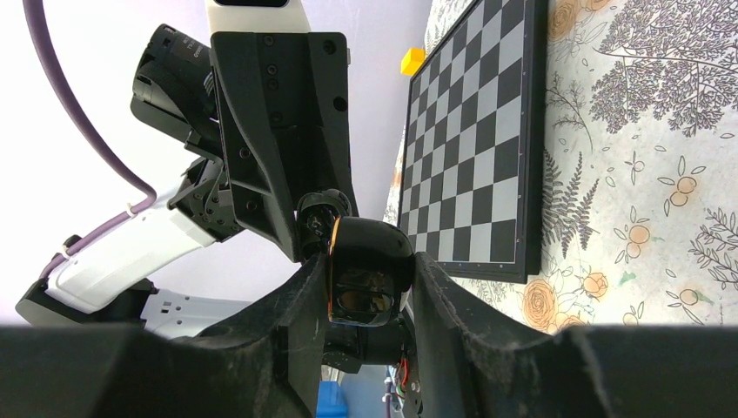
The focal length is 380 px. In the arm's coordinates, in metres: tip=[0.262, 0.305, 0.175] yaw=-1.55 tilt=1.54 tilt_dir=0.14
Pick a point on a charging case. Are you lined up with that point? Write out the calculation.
Charging case: at (369, 266)
Where the gripper would land if it went straight down: (695, 297)
Offset right in the image ≈ 0.014 m (measured in the arm's xy plane; from this camera angle, the point appears left of the landing spot)
Offset up in the image ≈ -0.009 m (measured in the arm's xy plane; from this camera angle, the point appears above the landing spot)
Image right, in the arm's axes = (cos(yaw), sin(yaw)) = (cos(-1.55), sin(-1.55)) = (0.021, -1.000)
Image up, in the arm's axes = (-sin(yaw), cos(yaw)) = (1.000, 0.021)
Move = offset right × image right + offset up × image up = 0.014 × (0.021, -1.000) + (-0.009) × (1.000, 0.021) = (-0.009, -0.014) m
New position = tip + move = (0.262, 0.305) + (-0.009, -0.014) = (0.253, 0.291) m
Distance to move = √((-0.009)² + (-0.014)²) = 0.017 m
Lined up (within 0.02 m)? 0.017 < 0.02, so yes
